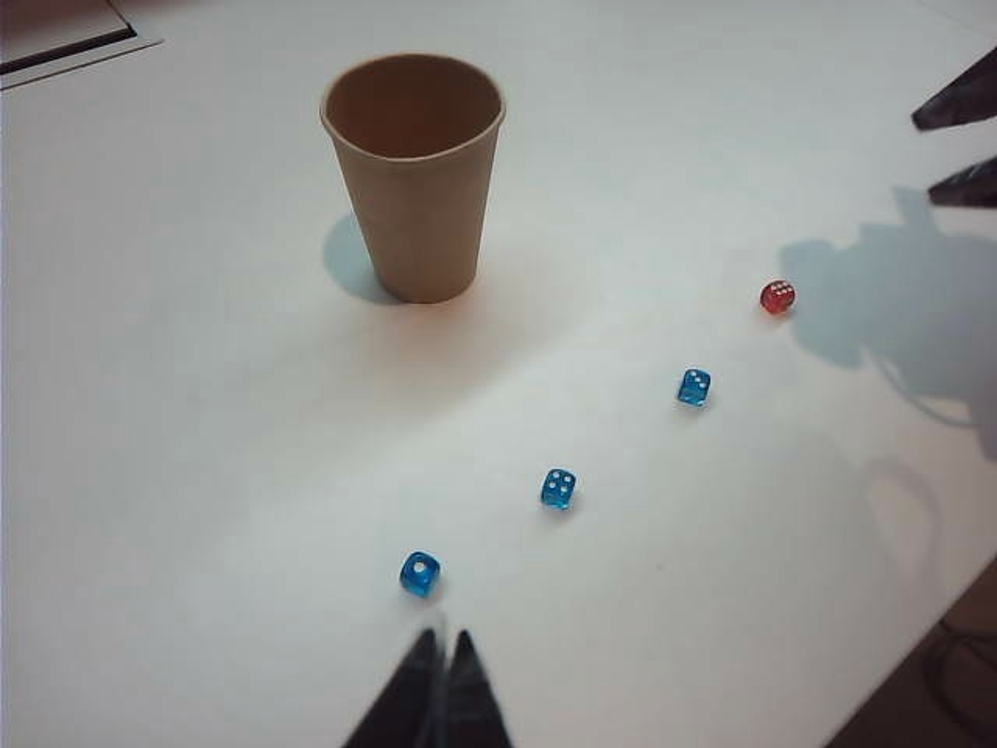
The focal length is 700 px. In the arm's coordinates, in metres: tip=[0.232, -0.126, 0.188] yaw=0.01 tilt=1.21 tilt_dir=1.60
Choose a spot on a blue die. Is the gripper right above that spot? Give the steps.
Blue die: pixel (416, 574)
Spot straight below the gripper: below the image
Error right in the image ≈ -0.030 m
Error up in the image ≈ 0.078 m
Image right, in the arm's axes = (cos(yaw), sin(yaw)) = (cos(0.01), sin(0.01)) = (1.000, 0.010)
Image up, in the arm's axes = (-sin(yaw), cos(yaw)) = (-0.010, 1.000)
Move = error right × image right + error up × image up = -0.030 × (1.000, 0.010) + 0.078 × (-0.010, 1.000) = (-0.031, 0.078) m
Target = tip + move = (0.232, -0.126) + (-0.031, 0.078) = (0.201, -0.048) m
Length of the move = √((-0.031)² + 0.078²) = 0.084 m
Lined up (within 0.02 m)? 0.084 ≥ 0.02, so no
